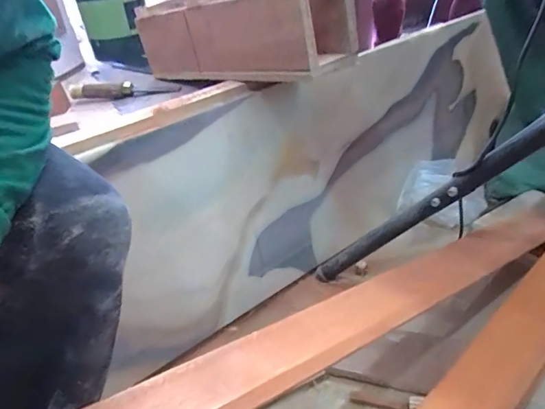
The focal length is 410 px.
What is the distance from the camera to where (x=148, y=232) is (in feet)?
2.047

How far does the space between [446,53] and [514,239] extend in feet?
1.414

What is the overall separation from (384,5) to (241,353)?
1.263 meters

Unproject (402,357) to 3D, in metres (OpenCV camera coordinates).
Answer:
(0.202, 0.238, 0.645)

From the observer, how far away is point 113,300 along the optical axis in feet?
1.231

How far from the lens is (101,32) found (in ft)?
3.175

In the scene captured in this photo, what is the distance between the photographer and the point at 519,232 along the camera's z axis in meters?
0.738

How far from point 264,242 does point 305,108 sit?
0.252 m

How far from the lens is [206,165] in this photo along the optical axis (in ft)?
2.129

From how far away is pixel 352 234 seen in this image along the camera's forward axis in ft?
2.719

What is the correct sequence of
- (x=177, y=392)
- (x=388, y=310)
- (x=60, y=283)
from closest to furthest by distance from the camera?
(x=60, y=283), (x=177, y=392), (x=388, y=310)

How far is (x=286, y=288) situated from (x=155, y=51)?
50.7cm

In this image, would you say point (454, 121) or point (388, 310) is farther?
point (454, 121)

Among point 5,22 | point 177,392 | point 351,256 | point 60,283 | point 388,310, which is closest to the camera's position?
point 5,22

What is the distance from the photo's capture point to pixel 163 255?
0.643 meters

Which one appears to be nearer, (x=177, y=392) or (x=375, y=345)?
(x=177, y=392)

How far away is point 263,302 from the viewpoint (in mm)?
785

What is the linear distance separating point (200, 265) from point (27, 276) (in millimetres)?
352

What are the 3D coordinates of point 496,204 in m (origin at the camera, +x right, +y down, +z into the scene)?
(0.498, -0.001, 0.920)

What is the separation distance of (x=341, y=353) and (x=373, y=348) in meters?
0.227

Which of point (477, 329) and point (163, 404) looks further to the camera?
point (477, 329)

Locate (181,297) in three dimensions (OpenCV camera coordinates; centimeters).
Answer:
(-14.8, 15.1, 67.3)

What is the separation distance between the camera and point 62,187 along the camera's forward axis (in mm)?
340
